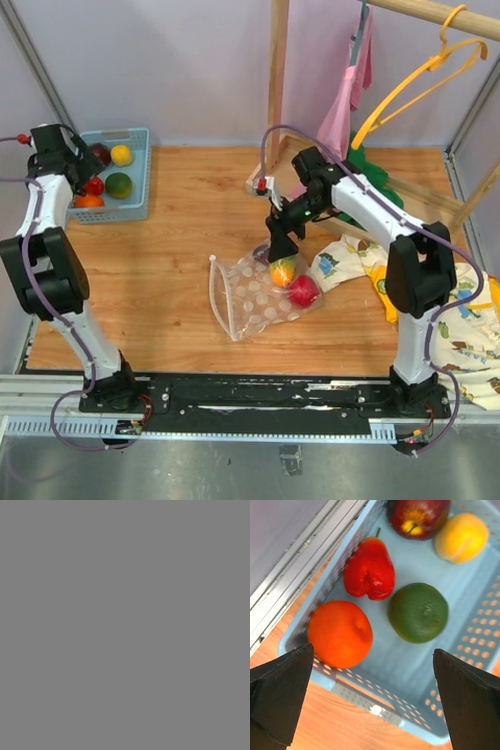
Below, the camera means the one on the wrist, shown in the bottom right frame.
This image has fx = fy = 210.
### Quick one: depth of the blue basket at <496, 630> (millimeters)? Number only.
258

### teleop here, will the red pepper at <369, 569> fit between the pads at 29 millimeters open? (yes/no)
no

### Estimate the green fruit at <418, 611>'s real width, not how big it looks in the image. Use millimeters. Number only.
70

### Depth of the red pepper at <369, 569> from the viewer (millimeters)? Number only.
224

